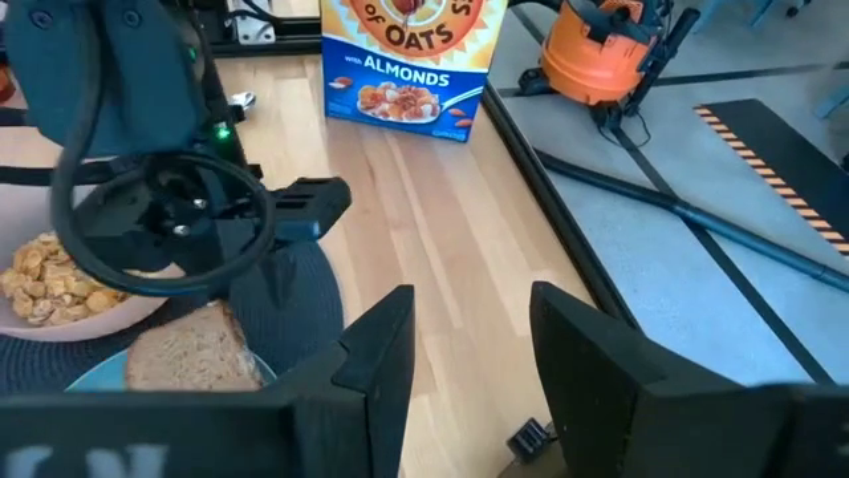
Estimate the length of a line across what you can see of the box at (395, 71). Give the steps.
Physical size ≈ 19.7 cm
Edge pixels: (324, 71), (487, 71)
Size in pixels = 487 - 324 = 163 px
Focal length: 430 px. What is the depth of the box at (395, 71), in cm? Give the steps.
Depth = focal length × physical size / size in pixels = 430 × 19.7 / 163 = 52.0 cm
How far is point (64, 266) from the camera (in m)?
0.378
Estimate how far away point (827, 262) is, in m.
1.718
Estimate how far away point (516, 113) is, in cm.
204.1
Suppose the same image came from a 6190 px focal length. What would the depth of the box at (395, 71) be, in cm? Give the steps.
Depth = focal length × physical size / size in pixels = 6190 × 19.7 / 163 = 748.1 cm
